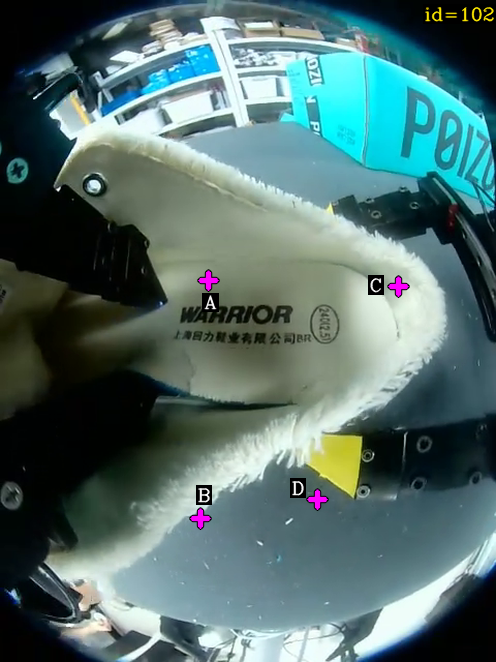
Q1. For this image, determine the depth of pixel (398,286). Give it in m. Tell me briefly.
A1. Close to 0.067 m.

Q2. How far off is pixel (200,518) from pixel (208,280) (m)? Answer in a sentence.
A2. That's roughly 0.117 m.

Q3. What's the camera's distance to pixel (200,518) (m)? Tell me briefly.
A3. Roughly 0.079 m.

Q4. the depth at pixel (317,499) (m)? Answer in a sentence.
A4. It's roughly 0.074 m from the lens.

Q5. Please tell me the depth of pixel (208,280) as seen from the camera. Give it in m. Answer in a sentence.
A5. That's 0.098 m.

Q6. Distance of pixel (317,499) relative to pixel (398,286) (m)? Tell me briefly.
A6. Straight line: 0.097 m.

